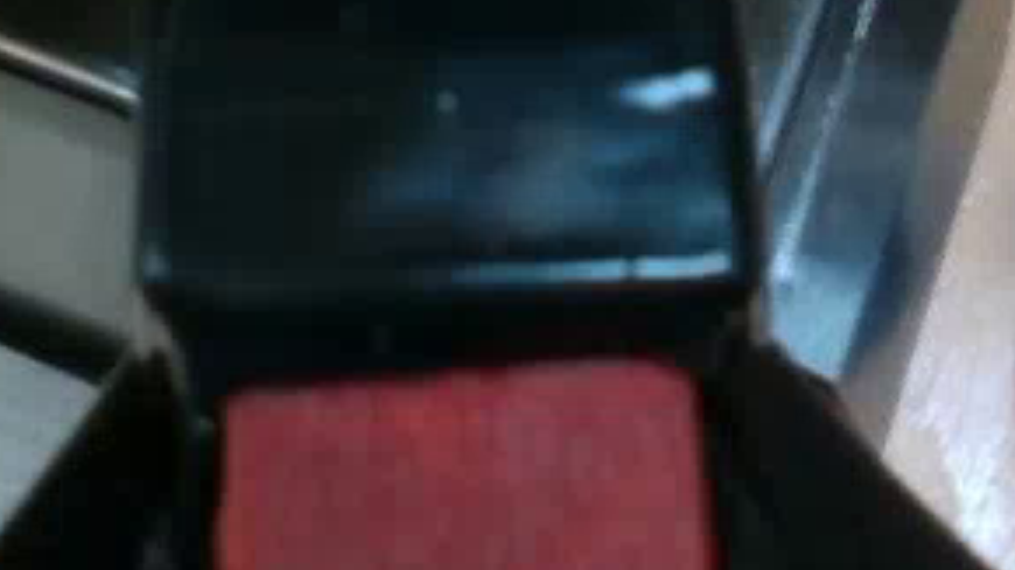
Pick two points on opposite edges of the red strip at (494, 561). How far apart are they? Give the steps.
Real span ~ 2.0 cm
Edge pixels: (218, 561), (715, 561)
Span in pixels = 715 - 218 = 497 px
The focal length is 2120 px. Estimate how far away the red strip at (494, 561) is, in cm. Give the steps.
Depth = focal length * real span / span in pixels = 2120 * 2.0 / 497 = 8.5 cm
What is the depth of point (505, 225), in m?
0.085
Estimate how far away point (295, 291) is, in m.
0.084
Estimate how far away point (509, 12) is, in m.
0.089
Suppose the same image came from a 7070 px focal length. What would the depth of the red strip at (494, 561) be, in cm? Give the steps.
Depth = focal length * real span / span in pixels = 7070 * 2.0 / 497 = 28.5 cm
